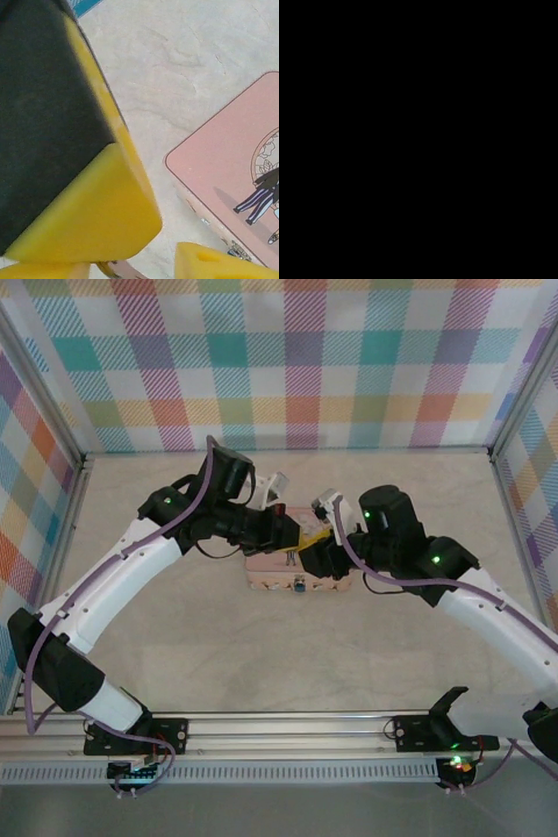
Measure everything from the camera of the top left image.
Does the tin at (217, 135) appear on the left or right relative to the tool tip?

Right.

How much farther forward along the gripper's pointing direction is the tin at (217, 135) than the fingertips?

0.228 m.

